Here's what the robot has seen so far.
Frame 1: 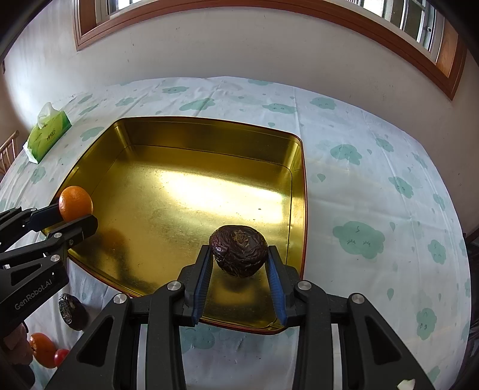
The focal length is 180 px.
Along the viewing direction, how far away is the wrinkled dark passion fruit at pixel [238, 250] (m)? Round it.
The camera depth at the wrinkled dark passion fruit at pixel [238, 250] is 0.10 m.
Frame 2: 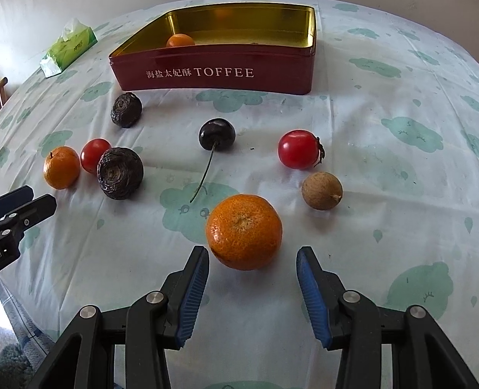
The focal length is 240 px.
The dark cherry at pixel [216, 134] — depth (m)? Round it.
From the viewpoint of this photo, the dark cherry at pixel [216, 134] is 0.17 m away.
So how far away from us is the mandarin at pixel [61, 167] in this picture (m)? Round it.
The distance from the camera to the mandarin at pixel [61, 167] is 0.16 m.
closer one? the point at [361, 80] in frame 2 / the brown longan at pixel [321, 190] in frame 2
Looking at the point at [361, 80] in frame 2 and the brown longan at pixel [321, 190] in frame 2, the camera sits closer to the brown longan at pixel [321, 190] in frame 2.
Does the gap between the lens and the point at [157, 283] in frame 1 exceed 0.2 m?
No.
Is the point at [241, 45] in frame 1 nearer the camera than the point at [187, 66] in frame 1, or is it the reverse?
Comparing how far the point at [241, 45] in frame 1 and the point at [187, 66] in frame 1 are from the camera, the nearer is the point at [241, 45] in frame 1.
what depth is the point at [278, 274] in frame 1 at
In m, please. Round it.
The image puts the point at [278, 274] in frame 1 at a depth of 0.08 m.
